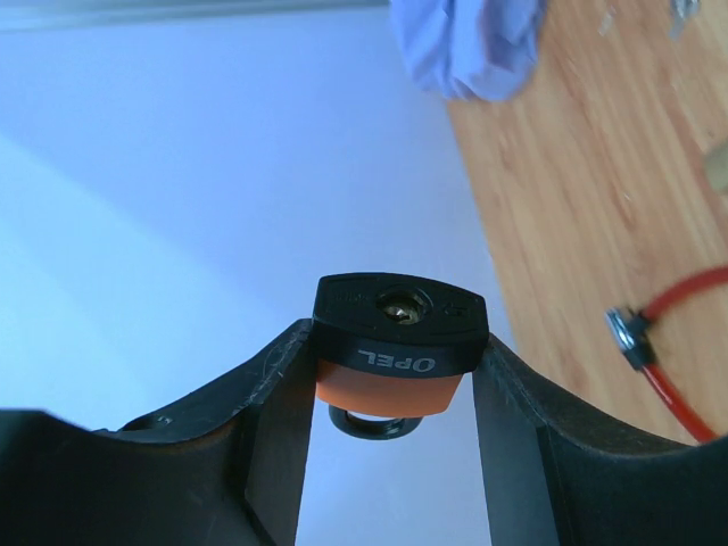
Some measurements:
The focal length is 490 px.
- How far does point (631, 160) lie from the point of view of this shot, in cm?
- Point (631, 160) sits about 42.1 centimetres away.
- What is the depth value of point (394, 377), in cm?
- Roughly 12.6 centimetres.
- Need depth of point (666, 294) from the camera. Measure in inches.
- I'd estimate 15.5 inches.
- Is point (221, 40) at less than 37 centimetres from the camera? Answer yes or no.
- no
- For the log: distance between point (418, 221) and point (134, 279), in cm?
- Just about 43.9 centimetres.
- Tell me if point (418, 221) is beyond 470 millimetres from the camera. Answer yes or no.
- yes
